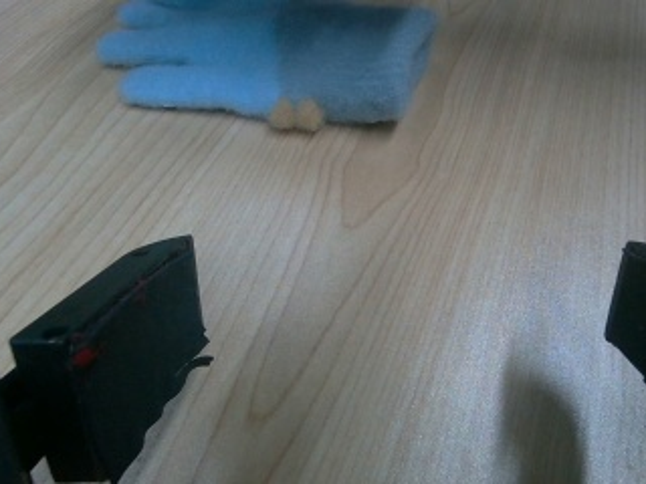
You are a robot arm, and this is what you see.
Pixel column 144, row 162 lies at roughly 15 cm from the camera.
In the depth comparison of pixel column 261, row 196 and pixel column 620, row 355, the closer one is pixel column 620, row 355.
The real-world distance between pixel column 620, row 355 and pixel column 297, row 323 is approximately 8 cm.
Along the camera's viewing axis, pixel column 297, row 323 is 12 cm out.
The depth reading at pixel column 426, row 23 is 17 cm.
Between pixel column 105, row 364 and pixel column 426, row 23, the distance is 16 cm.
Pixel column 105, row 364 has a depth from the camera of 6 cm.
